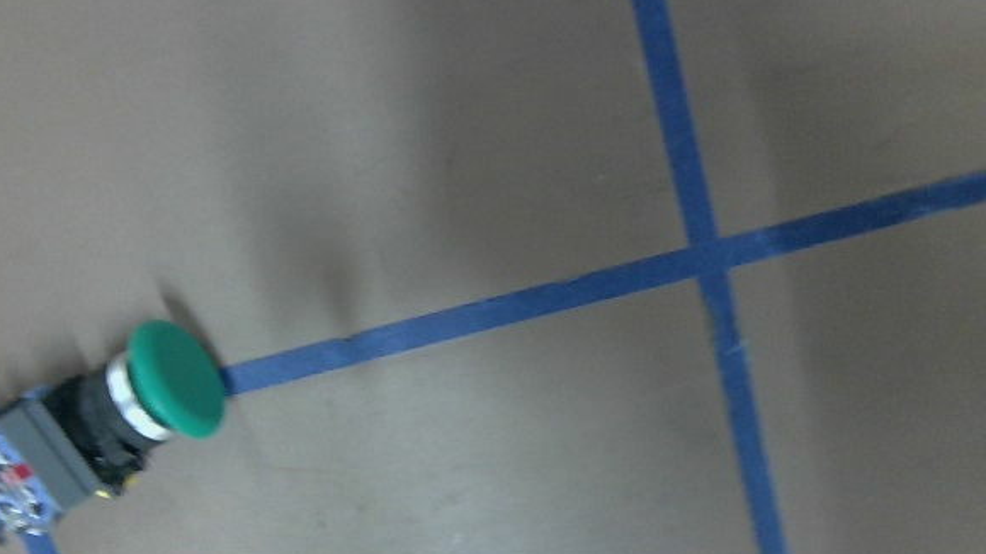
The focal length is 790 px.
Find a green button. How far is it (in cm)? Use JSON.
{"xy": [175, 379], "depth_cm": 24.8}
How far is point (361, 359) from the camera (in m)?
0.258
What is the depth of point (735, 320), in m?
0.257
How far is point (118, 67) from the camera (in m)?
0.237
